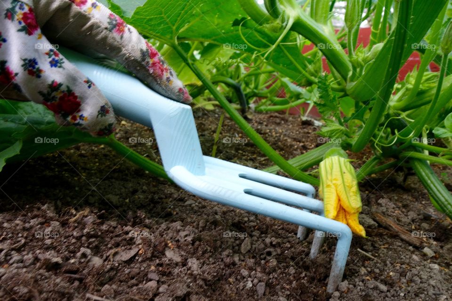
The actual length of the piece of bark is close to 47mm.
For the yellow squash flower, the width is 28mm.
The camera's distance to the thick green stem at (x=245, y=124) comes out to 515mm.
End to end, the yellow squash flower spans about 61mm.
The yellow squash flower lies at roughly 441mm from the camera.
